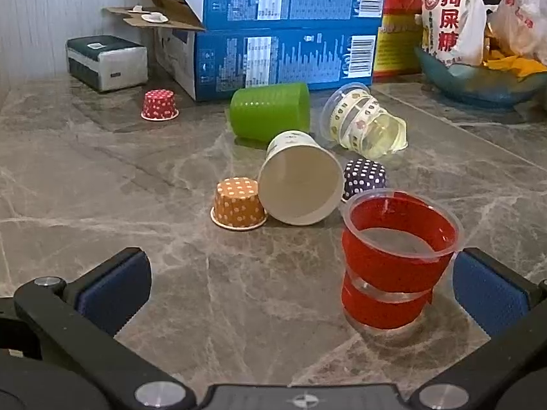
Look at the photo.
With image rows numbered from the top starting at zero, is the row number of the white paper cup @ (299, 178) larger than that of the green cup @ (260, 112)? yes
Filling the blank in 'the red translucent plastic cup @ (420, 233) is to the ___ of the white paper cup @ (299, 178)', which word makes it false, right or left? left
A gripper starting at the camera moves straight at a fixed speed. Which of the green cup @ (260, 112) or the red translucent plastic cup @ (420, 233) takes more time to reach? the green cup
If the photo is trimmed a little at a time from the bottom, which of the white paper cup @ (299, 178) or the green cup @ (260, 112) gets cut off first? the white paper cup
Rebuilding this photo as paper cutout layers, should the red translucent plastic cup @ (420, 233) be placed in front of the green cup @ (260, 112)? yes
